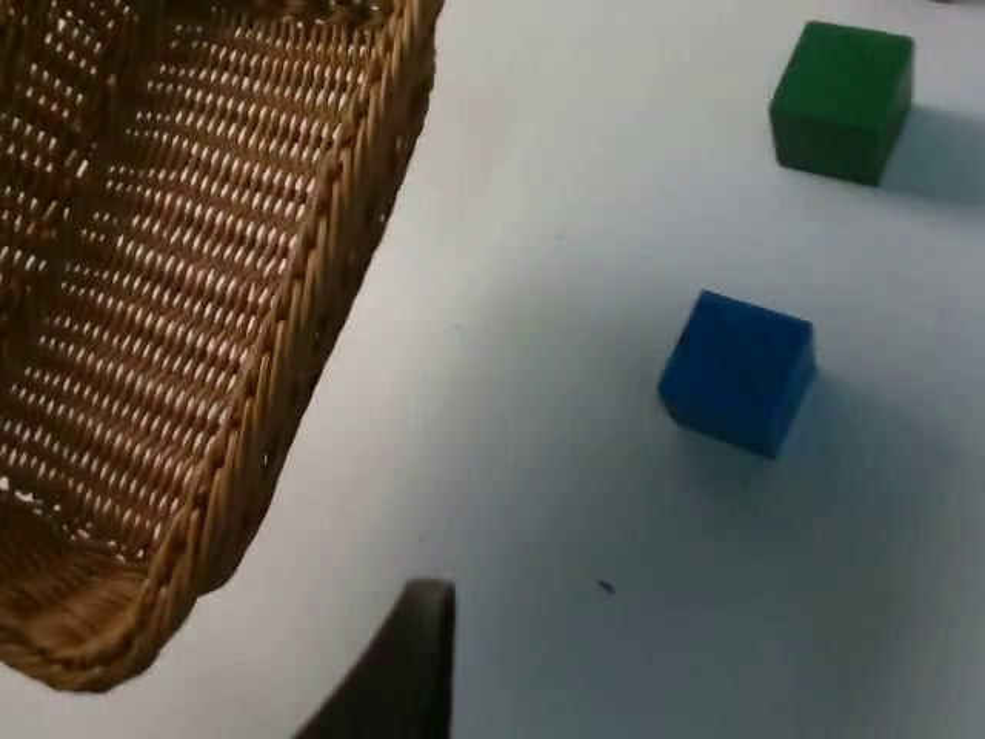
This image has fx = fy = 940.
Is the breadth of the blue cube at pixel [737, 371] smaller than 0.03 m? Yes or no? No
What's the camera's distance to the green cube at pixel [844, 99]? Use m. About 0.426 m
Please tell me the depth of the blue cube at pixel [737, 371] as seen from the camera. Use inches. About 15.6 in
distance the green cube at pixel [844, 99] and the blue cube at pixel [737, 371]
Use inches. About 5.4 in
